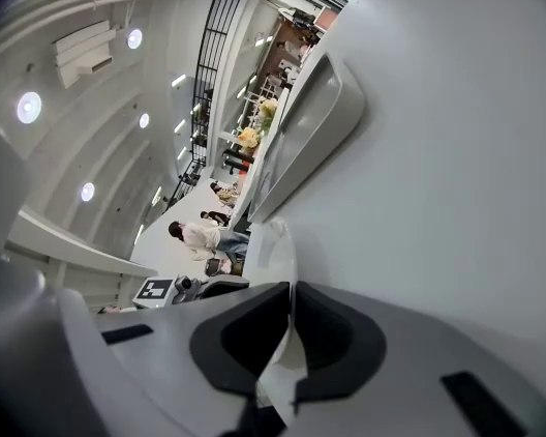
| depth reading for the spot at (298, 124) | 25.9 cm |
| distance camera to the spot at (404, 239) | 6.1 cm |
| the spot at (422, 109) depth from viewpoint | 5.4 cm |
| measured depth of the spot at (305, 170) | 16.5 cm |
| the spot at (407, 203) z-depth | 6.2 cm |
